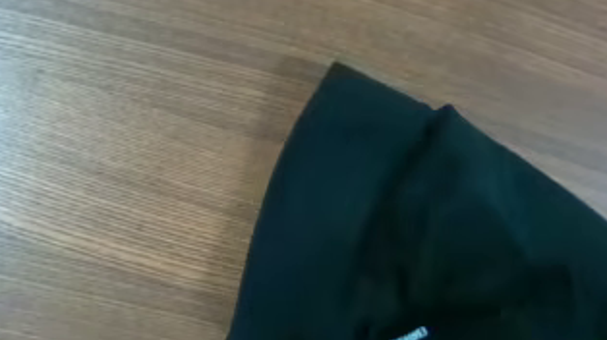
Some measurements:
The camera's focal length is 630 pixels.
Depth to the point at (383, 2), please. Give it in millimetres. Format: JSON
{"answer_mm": 431}
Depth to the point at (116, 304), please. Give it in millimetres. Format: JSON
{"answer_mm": 371}
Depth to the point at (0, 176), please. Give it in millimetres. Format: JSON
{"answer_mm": 358}
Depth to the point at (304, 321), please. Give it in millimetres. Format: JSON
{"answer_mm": 381}
